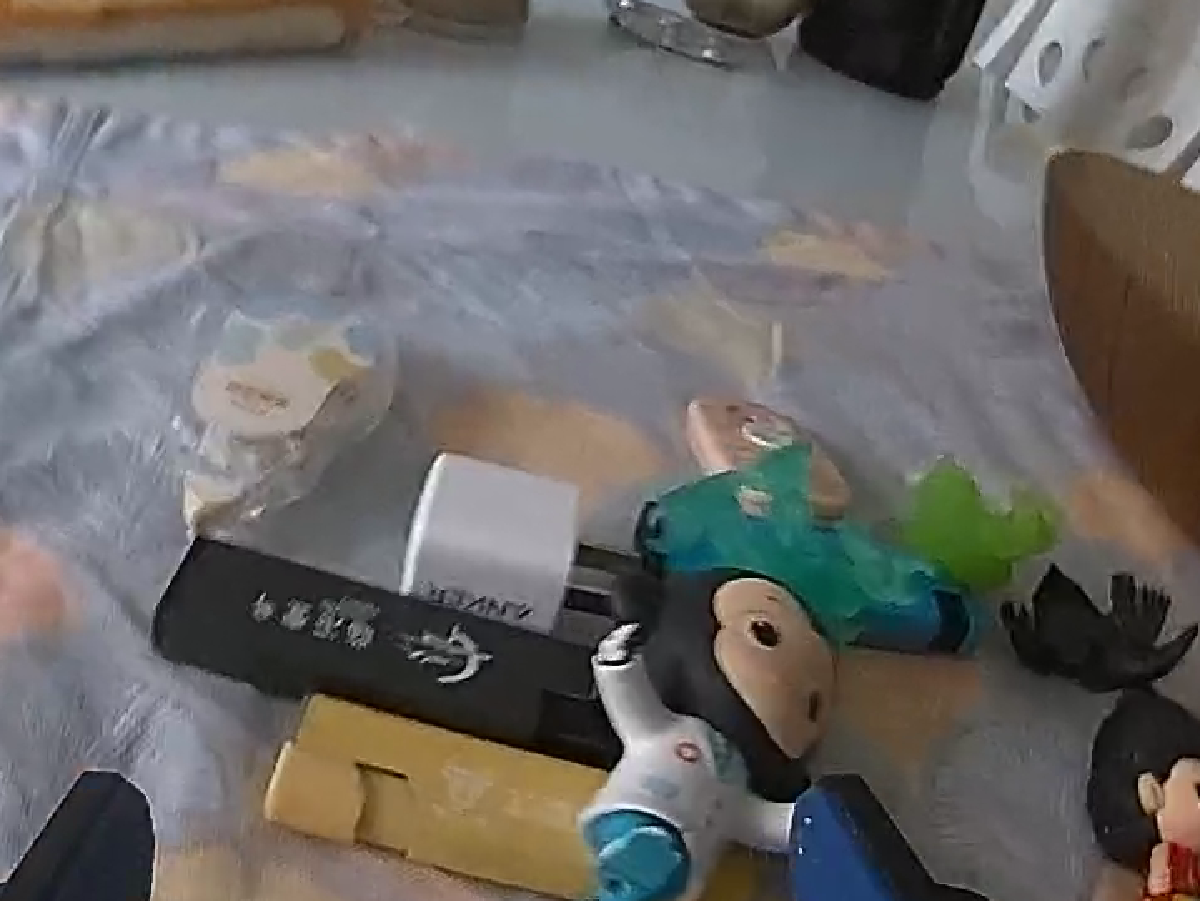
Is a rightward move in the image the correct choice for getting from the white cube charger to the white-suited figurine?
Answer:
Yes.
If the flat yellow block @ [455, 786] were pushed sideways until it fit snugly against the white-suited figurine, which way would it travel in the photo, left or right?
Answer:
Right.
Would the part of the long black glossy case @ [355, 637] survive a crop that discards the left half of the image?
Answer:
No.
With pixel columns counted from the left edge, is the centre column minus the long black glossy case @ [355, 637]'s column positive or negative?
Answer:
Positive.
